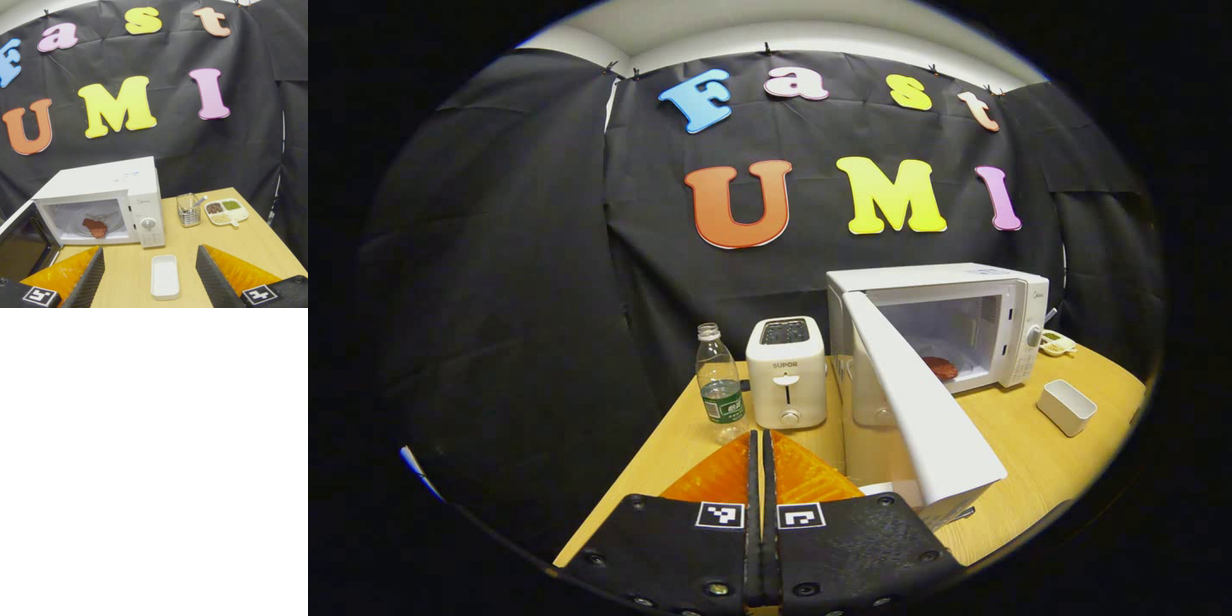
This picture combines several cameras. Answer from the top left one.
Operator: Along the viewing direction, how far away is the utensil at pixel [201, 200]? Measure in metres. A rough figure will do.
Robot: 0.60 metres
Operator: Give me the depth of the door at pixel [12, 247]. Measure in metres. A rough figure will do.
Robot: 0.33 metres
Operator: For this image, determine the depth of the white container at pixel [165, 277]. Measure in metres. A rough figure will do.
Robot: 0.39 metres
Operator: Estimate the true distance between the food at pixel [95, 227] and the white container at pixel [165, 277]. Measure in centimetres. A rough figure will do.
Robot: 34 centimetres
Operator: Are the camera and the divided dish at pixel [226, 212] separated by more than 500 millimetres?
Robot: yes
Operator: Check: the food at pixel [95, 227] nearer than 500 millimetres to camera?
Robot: no
